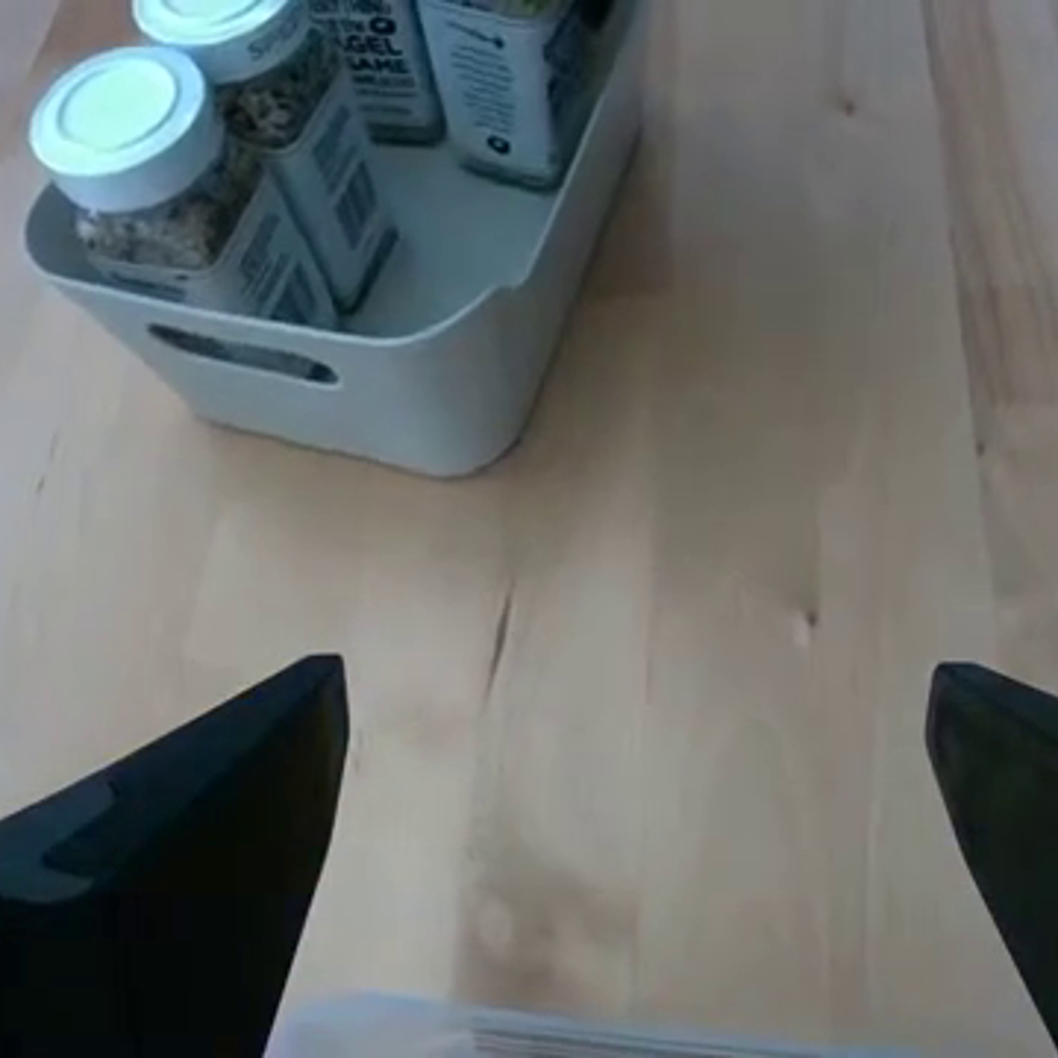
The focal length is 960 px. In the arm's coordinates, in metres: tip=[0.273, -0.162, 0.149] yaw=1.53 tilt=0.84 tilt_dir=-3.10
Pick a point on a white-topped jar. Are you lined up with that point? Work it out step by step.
White-topped jar: at (189, 236)
Where the gripper would land if lowered vertically: (626, 895)
Gap right in the picture ≈ -0.103 m
Gap up in the picture ≈ 0.148 m
Picture right, in the arm's axes = (cos(yaw), sin(yaw)) = (cos(1.53), sin(1.53)) = (0.041, 0.999)
Picture up, in the arm's axes = (-sin(yaw), cos(yaw)) = (-0.999, 0.041)
Move = gap right × picture right + gap up × picture up = -0.103 × (0.041, 0.999) + 0.148 × (-0.999, 0.041) = (-0.152, -0.097) m
New position = tip + move = (0.273, -0.162) + (-0.152, -0.097) = (0.121, -0.259) m
Length of the move = √((-0.152)² + (-0.097)²) = 0.180 m
Lined up (within 0.02 m)? 0.180 ≥ 0.02, so no
